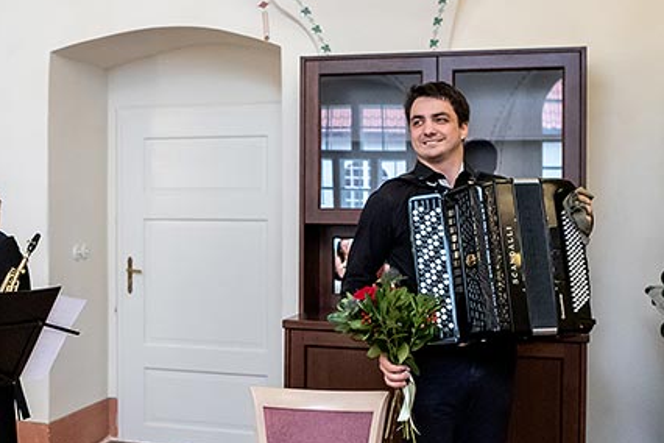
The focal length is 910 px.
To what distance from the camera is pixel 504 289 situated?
264 cm

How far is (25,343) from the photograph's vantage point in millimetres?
2356

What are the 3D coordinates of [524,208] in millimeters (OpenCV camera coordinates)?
(551, -36, 2695)

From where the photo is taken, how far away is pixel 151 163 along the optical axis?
530cm

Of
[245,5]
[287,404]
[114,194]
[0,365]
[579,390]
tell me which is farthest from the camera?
[114,194]

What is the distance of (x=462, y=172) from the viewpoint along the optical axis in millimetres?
2847

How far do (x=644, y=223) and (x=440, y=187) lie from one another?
5.39ft

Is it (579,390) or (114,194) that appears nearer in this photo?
(579,390)

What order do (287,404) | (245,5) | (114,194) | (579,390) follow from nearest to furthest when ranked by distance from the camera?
(287,404), (579,390), (245,5), (114,194)

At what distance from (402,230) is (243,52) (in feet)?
8.55

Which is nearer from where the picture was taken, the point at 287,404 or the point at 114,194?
the point at 287,404

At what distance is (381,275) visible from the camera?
2.77m

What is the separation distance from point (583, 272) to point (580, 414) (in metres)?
1.02

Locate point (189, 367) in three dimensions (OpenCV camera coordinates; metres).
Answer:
(-0.84, 0.85, 5.24)

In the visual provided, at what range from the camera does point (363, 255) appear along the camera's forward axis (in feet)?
9.32

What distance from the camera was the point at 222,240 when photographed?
204 inches

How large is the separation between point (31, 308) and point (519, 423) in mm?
2065

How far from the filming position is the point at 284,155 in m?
4.41

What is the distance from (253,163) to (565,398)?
2.29m

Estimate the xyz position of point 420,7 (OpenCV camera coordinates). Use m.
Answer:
(0.38, -0.95, 4.15)

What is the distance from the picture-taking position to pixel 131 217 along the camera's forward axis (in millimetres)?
5333

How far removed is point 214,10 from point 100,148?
1.23m

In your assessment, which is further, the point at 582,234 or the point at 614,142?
the point at 614,142
